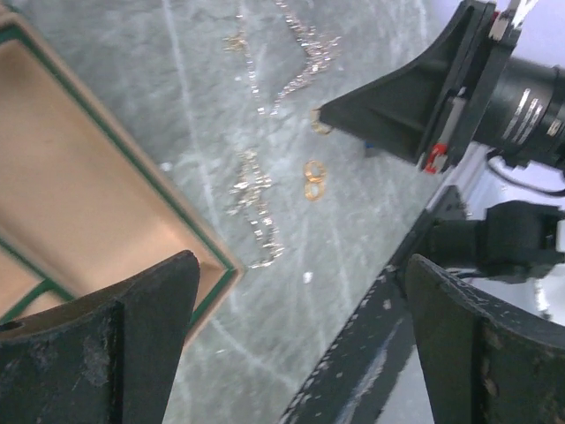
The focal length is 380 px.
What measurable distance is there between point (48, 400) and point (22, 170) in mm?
148

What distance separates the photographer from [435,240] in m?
0.469

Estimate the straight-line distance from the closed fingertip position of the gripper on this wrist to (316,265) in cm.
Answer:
21.5

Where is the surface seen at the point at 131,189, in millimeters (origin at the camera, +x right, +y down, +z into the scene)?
(-81, -12, 215)

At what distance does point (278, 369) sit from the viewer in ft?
1.068

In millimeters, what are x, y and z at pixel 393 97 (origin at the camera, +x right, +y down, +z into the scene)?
(74, -76, 249)

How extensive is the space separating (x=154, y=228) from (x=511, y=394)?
0.642 ft

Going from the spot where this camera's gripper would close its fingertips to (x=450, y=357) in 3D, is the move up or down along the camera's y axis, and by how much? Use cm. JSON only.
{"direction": "down", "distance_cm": 1.9}

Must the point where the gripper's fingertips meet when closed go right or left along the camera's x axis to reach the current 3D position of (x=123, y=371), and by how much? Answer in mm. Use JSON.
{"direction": "left", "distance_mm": 46}

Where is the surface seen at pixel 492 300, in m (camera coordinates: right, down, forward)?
(0.053, 0.022, 0.091)

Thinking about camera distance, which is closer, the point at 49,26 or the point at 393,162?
the point at 49,26

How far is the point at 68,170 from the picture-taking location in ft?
0.647

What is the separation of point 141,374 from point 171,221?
12.4cm

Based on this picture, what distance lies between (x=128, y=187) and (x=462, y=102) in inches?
7.69

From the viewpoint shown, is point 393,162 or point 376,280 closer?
point 376,280

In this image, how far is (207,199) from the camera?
290 millimetres

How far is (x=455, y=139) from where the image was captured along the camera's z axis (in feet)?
0.723

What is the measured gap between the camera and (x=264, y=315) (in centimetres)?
31.8

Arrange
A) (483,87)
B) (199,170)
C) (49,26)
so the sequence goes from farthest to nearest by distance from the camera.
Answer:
(199,170)
(49,26)
(483,87)

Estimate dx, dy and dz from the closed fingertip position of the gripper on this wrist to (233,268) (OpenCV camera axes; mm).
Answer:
(-36, 15, 81)

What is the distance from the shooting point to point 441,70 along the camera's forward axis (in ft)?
0.734

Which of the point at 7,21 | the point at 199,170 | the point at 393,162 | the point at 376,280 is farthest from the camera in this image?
the point at 393,162

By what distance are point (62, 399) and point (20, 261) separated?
11.8 centimetres

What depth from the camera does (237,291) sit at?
30.3 centimetres

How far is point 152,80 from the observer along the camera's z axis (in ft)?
0.879

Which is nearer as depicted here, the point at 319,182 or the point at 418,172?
the point at 319,182

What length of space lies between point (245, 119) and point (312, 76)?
9.6cm
